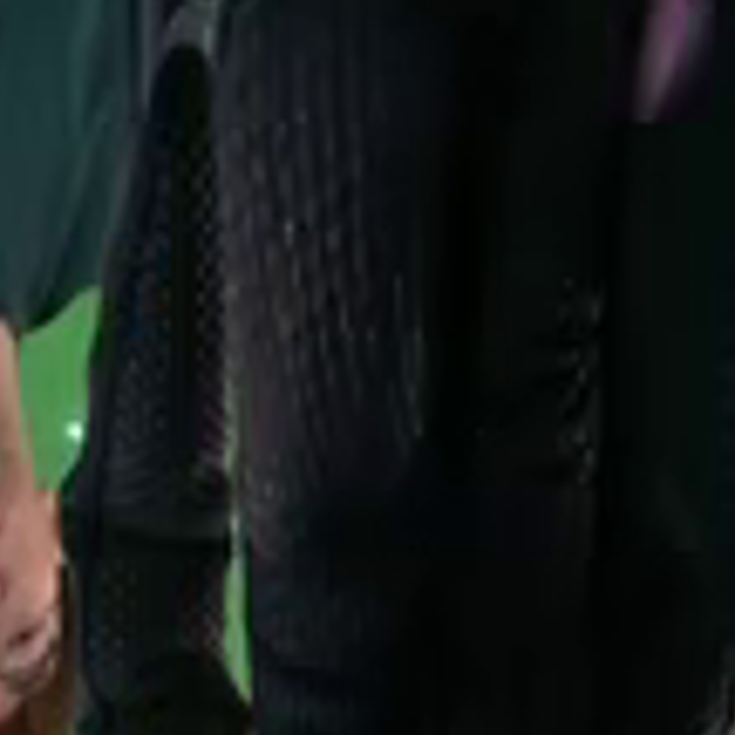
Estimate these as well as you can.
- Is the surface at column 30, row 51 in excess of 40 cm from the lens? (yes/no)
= yes
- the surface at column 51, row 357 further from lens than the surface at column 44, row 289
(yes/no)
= yes
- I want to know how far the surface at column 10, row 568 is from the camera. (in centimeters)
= 72.1
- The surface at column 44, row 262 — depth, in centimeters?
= 76.4
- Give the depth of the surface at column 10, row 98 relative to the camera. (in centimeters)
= 70.3
